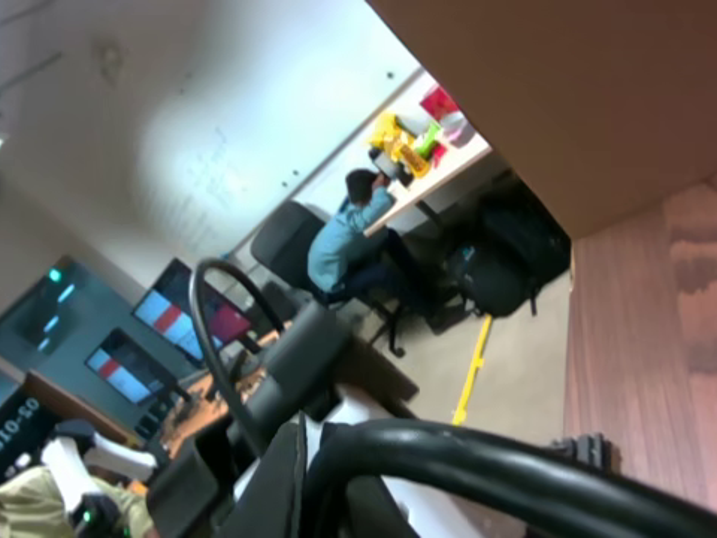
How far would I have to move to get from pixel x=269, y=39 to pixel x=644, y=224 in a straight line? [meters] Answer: 2.152
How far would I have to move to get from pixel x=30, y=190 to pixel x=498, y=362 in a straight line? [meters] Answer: 3.434
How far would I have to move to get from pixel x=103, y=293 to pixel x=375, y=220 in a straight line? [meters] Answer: 2.682
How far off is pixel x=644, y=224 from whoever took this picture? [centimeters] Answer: 74.2
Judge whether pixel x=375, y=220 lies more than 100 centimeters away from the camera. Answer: Yes
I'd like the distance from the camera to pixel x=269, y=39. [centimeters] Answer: 238.7
